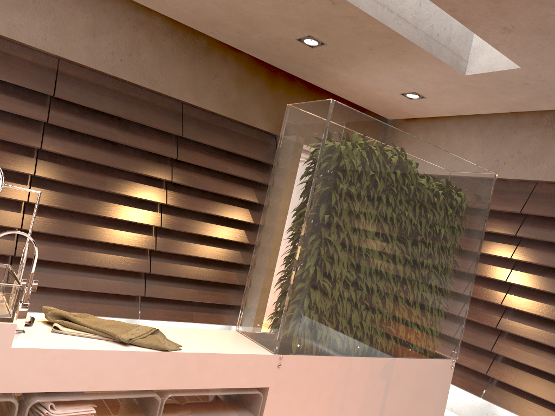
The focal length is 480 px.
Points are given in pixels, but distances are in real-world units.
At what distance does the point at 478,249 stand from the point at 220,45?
8.61 ft

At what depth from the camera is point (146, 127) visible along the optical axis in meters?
3.81

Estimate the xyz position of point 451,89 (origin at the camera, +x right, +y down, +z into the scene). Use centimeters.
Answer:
(134, -92, 372)

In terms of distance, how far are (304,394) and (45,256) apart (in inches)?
84.9

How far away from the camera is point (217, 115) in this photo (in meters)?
4.22

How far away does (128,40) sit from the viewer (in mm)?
3646

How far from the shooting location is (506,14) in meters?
2.47

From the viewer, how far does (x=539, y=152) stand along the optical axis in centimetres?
392

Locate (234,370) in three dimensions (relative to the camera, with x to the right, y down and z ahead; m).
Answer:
(-0.19, 0.70, 2.07)

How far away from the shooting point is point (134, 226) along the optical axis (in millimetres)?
3830

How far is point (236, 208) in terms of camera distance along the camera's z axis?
4.31m

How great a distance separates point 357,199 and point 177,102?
7.23 ft

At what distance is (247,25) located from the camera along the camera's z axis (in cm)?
337

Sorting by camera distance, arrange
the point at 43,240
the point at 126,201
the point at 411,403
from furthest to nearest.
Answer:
the point at 126,201 > the point at 43,240 > the point at 411,403

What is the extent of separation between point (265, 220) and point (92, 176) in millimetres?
1749

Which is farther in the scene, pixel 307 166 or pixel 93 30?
pixel 93 30

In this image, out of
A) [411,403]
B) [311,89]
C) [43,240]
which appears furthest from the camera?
[311,89]

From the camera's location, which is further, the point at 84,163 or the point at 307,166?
the point at 84,163

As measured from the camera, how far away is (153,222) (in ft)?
12.6

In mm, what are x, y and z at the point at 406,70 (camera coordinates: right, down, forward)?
(952, -1012, 3540)

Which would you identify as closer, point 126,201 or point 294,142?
point 294,142

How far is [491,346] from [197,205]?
2.66 meters

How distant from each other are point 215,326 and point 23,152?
2.21 meters
